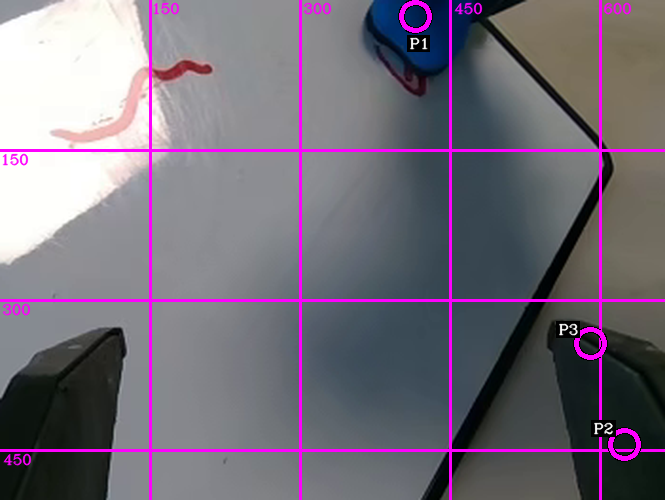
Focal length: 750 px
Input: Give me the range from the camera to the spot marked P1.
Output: Approximately 11.1 inches
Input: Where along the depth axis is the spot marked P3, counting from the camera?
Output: Approximately 4.2 inches
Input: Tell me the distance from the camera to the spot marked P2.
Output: Approximately 3.7 inches
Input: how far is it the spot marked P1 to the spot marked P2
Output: Approximately 8.6 inches
